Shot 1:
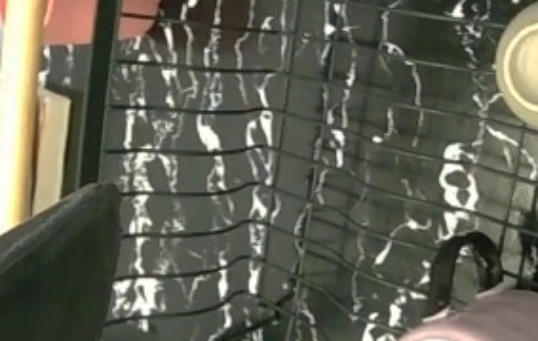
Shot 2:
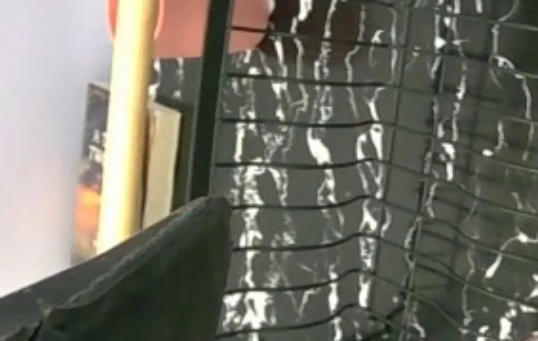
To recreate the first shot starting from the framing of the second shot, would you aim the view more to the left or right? Right
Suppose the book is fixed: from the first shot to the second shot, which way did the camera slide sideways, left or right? Left
